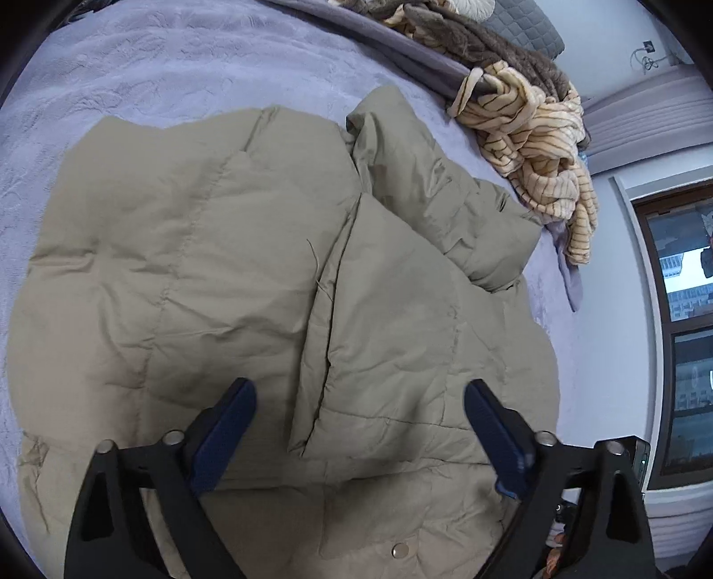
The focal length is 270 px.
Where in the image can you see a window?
[682, 334]

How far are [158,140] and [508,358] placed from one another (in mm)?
293

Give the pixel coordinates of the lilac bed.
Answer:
(147, 67)

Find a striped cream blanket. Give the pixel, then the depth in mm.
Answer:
[534, 129], 328 mm

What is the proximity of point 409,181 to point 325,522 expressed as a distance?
0.721 ft

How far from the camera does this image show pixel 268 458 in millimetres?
113

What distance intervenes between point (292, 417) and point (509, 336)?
7.92 inches

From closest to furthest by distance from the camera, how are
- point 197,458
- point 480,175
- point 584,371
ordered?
point 197,458 → point 480,175 → point 584,371

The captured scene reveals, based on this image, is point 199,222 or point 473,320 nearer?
point 199,222

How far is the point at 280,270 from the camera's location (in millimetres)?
124

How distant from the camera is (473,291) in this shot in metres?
0.203

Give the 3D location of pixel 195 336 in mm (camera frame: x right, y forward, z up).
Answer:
(-69, 102, -14)

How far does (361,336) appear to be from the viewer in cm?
13.2

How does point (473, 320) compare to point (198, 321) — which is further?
point (473, 320)

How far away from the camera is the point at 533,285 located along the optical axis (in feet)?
1.263

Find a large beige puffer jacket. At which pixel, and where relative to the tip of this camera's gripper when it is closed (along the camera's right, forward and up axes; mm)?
(214, 276), offset (-62, -23, 46)

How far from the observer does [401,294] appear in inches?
5.90

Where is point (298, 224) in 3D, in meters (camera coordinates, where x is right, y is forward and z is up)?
(-0.030, 0.131, 0.039)

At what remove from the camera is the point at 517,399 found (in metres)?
0.215

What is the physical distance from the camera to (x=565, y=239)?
52.1cm

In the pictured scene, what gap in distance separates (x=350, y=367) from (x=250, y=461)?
0.069 meters
